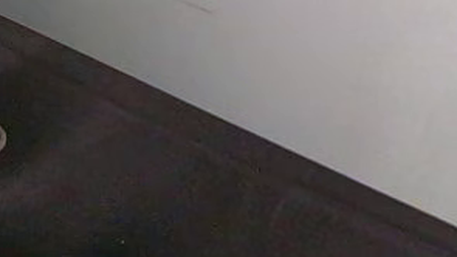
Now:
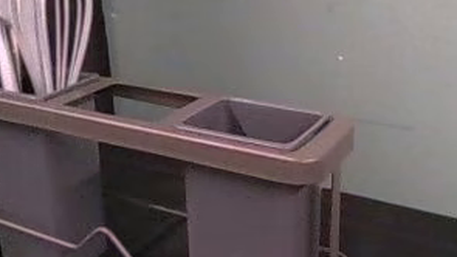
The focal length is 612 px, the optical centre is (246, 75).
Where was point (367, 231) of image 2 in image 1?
[101, 108]
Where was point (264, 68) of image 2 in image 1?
out of view
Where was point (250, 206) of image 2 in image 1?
out of view
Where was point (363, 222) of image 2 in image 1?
[100, 96]
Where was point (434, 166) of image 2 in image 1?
[221, 57]
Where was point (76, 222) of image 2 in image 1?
out of view
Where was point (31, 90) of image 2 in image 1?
out of view
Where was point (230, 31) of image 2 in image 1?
out of view
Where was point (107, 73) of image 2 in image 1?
out of view
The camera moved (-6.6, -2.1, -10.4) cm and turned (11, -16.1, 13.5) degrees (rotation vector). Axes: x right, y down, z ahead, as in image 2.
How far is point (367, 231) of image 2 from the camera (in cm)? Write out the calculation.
Match in image 1: (101, 108)
Lens distortion: small
Without the rotation = (101, 108) rotated by (-11, 16.1, -13.5) degrees = (299, 239)
Parallax in x = 299 − 367 = -68 px
Pixels from centre = 299 − 246 = 53 px
Depth = (focal length × move right − pixels from centre × move ahead) / parallax = (612 × (-6.6) − 53 × (-10.4)) / (-68) = (-4039.2 − (-551.2)) / (-68) = -3488 / (-68) = 51.3 cm
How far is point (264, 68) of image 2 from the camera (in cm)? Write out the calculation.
Match in image 1: out of view, so can't triangulate
Estimated depth ≈ 91.7 cm
